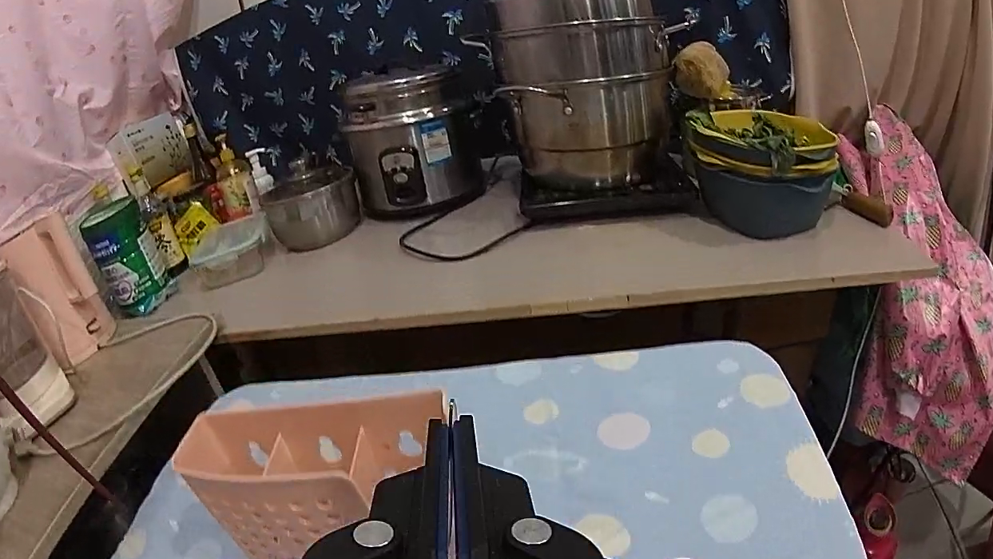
Q1. Any idea how wide the small pot located at column 311, row 209 is (centimetres)? Answer in JSON.
A1. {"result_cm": 17.2}

Q2. between the small pot located at column 311, row 209 and the pink holder located at column 320, row 448 which is further from camera
Answer in JSON.
A2. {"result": "small pot"}

Q3. For this image, determine the depth of the blue dotted cloth located at column 676, row 452. In centimetres, please. Answer in JSON.
A3. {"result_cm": 37.9}

Q4. How long would a straight line from the blue dotted cloth located at column 676, row 452 to the pink holder located at column 320, row 448 be (centimetres)? Answer in JSON.
A4. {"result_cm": 28.8}

